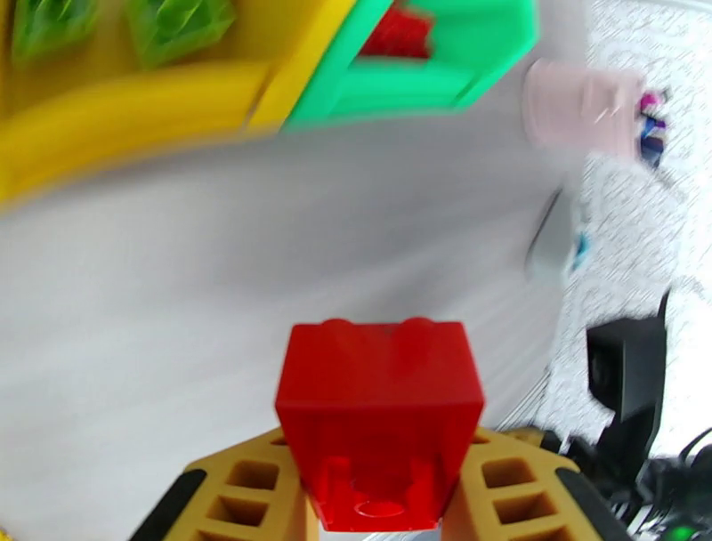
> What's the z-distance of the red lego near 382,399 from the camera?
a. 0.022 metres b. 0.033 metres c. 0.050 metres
c.
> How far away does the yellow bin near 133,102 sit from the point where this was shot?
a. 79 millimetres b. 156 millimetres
a.
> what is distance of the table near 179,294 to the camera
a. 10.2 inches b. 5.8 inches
b.
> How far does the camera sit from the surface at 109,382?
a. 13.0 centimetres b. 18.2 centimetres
a.
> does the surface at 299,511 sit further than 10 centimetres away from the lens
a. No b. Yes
a.
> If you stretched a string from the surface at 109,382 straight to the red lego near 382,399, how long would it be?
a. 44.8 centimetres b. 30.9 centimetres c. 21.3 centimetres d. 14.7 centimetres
d.
